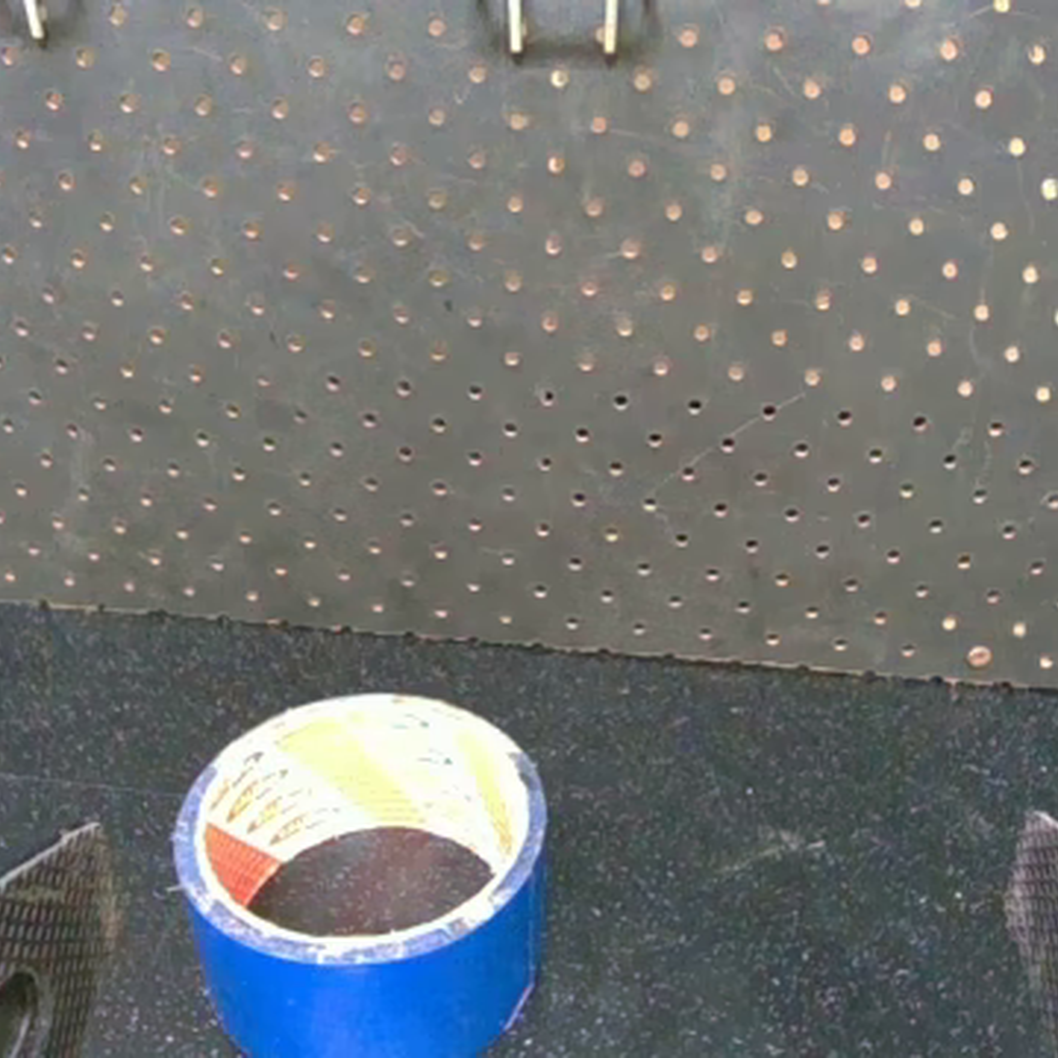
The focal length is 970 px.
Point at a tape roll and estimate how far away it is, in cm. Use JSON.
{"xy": [377, 792], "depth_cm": 28.2}
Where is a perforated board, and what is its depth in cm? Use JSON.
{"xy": [880, 336], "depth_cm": 31.4}
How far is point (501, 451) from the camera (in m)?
0.348
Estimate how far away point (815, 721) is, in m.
0.348
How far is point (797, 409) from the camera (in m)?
0.328
